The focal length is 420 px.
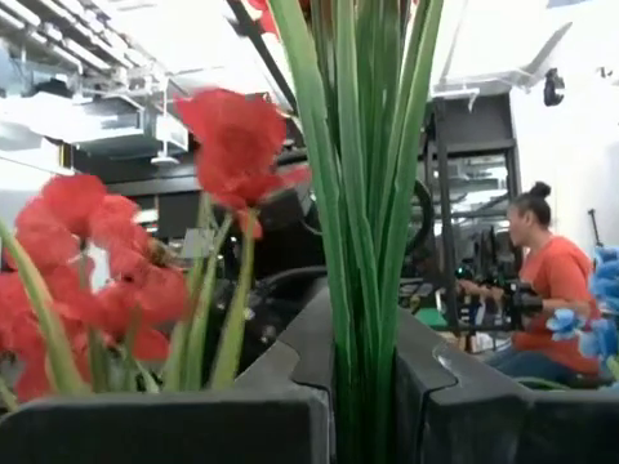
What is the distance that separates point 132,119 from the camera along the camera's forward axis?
4.030m

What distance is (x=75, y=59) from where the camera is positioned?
3.643 metres

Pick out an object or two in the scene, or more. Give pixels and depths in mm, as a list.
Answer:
- orange shirt [552,290]: 1770 mm

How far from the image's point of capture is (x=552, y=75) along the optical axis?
13.122 ft

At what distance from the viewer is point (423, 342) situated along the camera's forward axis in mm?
74

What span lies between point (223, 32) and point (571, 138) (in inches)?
131.23

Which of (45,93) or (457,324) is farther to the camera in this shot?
(45,93)

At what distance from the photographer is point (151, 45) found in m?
3.696

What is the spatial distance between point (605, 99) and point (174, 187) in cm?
419.7

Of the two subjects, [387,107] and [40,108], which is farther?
[40,108]

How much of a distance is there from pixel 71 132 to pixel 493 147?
423.7cm

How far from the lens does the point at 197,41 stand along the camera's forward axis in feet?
12.105

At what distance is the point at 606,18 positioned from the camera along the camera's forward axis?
3.538m

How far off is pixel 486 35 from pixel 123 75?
3.280 m

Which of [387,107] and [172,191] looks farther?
[172,191]

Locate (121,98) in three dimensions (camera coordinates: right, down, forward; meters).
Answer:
(-1.752, -1.245, 3.895)

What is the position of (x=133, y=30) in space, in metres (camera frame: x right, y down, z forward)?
(-1.486, -1.703, 3.519)

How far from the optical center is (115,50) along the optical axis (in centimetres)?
364.2
